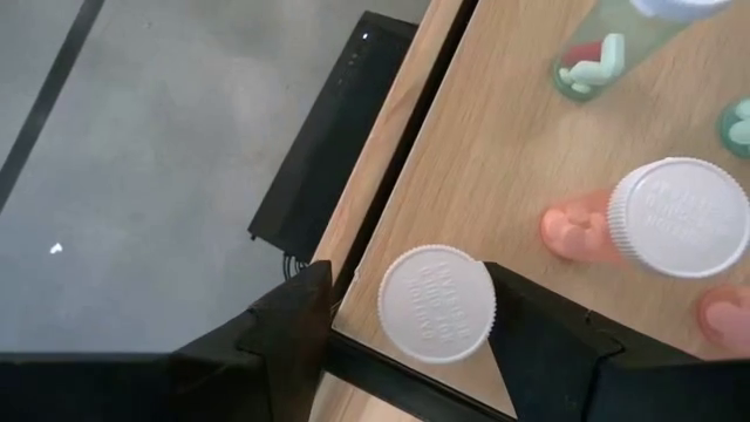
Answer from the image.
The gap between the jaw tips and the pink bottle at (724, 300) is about 10.7 centimetres.
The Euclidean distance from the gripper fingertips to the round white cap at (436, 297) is 3.4 centimetres.
